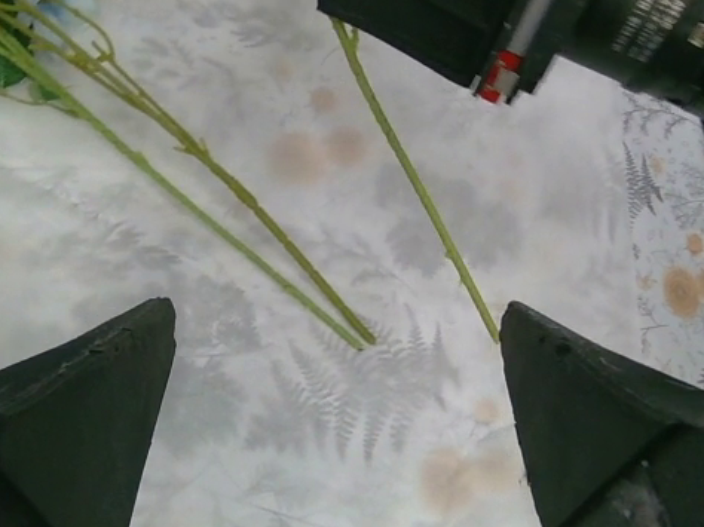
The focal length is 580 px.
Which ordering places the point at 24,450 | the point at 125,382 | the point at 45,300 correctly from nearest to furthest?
the point at 24,450, the point at 125,382, the point at 45,300

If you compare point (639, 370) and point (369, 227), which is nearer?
point (639, 370)

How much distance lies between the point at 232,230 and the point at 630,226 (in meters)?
0.353

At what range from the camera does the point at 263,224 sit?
14.94 inches

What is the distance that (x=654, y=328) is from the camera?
0.495 m

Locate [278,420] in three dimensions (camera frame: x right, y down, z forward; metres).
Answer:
(-0.045, 0.095, 0.356)

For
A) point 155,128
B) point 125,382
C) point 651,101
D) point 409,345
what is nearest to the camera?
point 125,382

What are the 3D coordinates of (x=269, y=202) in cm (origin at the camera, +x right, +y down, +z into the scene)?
(-5.5, -4.1, 38.5)

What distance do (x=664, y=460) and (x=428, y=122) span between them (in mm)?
401

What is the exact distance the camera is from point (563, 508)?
0.108 meters

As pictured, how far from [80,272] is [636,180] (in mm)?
469

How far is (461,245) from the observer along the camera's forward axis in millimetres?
436

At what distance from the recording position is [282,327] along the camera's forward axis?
370mm

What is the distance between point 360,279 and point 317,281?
35mm

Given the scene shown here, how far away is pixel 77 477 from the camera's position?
0.096 metres

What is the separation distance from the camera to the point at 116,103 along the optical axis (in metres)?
0.359

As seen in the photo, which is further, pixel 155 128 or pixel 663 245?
pixel 663 245

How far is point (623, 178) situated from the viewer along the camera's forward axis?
0.522 meters

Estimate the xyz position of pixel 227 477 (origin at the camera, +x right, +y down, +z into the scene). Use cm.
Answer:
(-7.2, 12.3, 33.8)

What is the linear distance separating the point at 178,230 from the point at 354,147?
0.141 metres

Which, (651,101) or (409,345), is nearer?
(409,345)

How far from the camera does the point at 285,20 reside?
1.387ft

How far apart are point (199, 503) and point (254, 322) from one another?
10.7 centimetres
